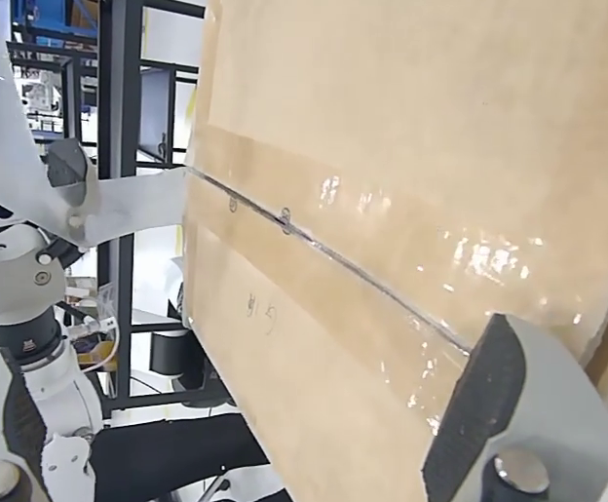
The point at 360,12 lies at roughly 167mm from the camera.
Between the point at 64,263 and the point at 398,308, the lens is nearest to the point at 398,308.
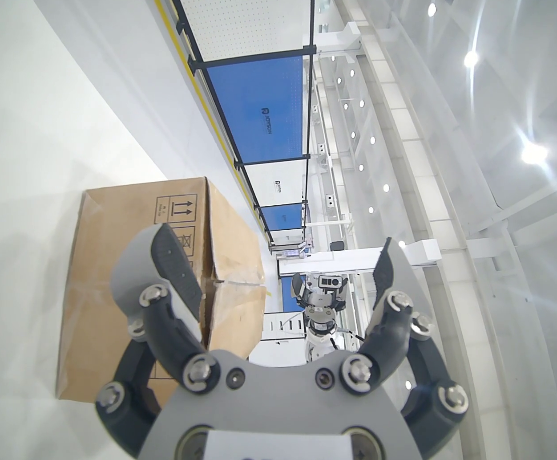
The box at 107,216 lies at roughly 240mm from the camera.
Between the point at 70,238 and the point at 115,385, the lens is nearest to the point at 115,385.
